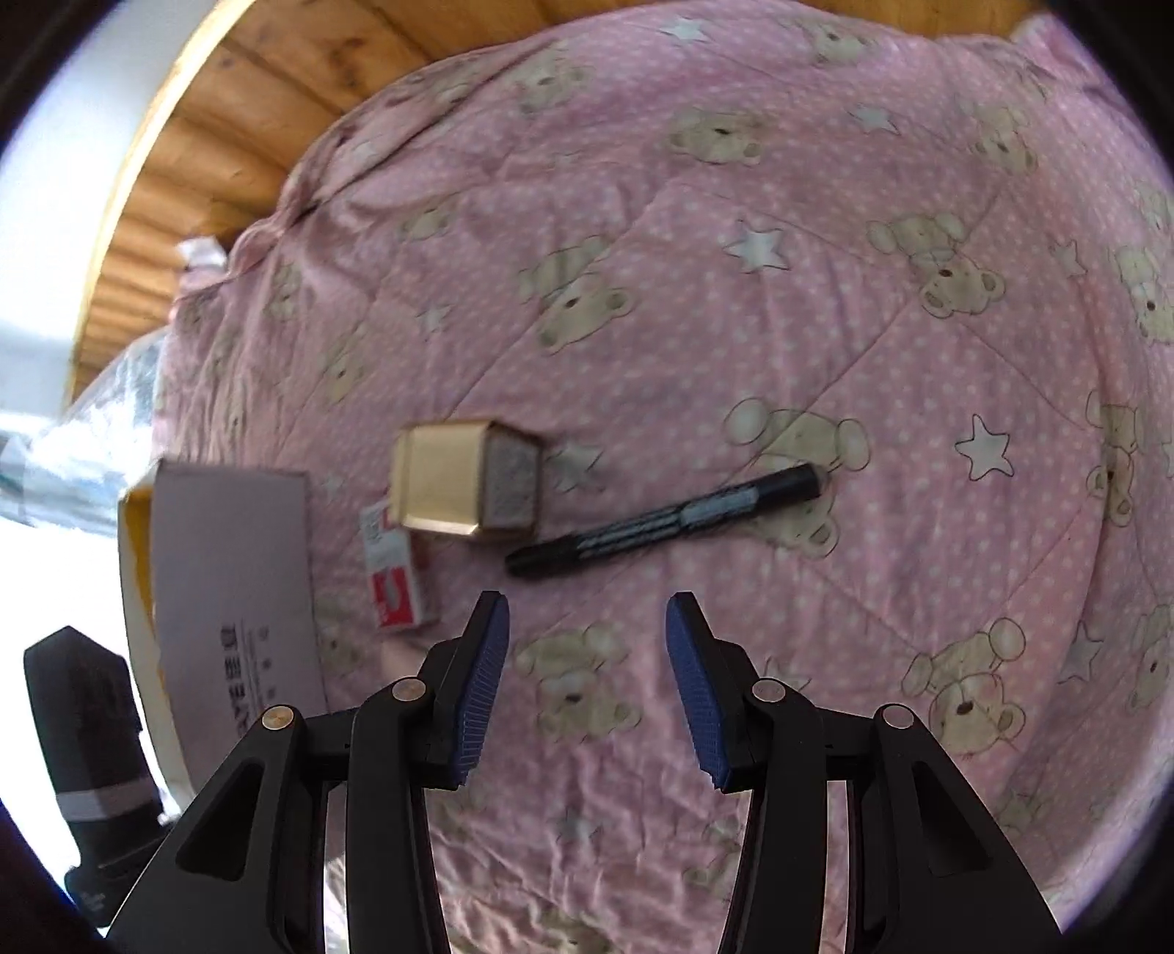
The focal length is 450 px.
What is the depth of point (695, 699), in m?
0.09
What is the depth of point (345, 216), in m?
0.29
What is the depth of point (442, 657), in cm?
9.2
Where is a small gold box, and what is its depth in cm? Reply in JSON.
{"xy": [462, 478], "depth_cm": 17.2}
